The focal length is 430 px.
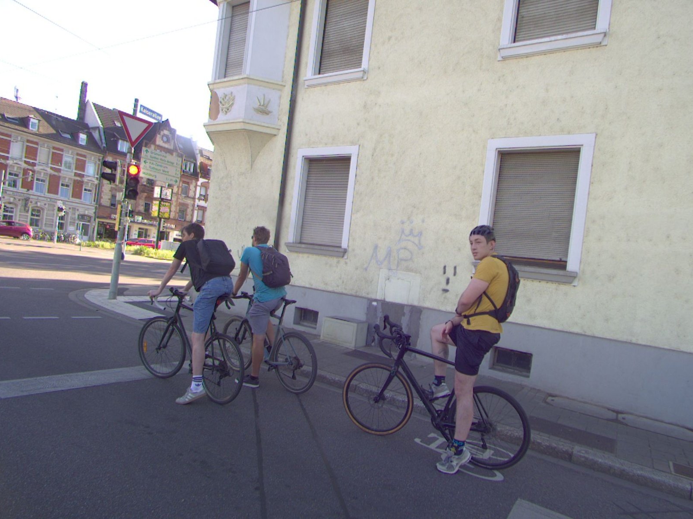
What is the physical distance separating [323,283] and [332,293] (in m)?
0.28

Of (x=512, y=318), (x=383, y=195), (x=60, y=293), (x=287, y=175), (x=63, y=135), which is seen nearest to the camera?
(x=512, y=318)

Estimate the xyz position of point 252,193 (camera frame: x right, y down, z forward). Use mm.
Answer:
(-2084, -1416, 9753)

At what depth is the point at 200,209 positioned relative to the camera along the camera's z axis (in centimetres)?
6889

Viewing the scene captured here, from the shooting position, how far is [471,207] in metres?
6.85

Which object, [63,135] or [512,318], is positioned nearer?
[512,318]

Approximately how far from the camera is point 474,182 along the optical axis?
6822 mm

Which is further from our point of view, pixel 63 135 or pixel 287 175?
pixel 63 135

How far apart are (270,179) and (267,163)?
1.19 feet

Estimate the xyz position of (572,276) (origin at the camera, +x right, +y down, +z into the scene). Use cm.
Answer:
(318, 23, 580)

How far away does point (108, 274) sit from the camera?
17044 millimetres

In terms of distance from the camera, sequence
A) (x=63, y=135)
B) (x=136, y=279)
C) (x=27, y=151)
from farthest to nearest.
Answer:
(x=63, y=135) > (x=27, y=151) > (x=136, y=279)

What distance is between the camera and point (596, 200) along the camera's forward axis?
5820mm

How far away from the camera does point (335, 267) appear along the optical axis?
8.27 m

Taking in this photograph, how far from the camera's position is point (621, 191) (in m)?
5.66

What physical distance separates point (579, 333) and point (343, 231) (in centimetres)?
445

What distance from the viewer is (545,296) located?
20.0 ft

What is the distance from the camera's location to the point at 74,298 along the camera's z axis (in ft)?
33.6

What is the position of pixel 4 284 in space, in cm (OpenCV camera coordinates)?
(-831, 59, 1092)

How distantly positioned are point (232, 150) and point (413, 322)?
5817 millimetres

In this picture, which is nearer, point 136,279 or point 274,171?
point 274,171

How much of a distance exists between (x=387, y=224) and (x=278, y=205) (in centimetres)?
272

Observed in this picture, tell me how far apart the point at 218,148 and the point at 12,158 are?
170 feet
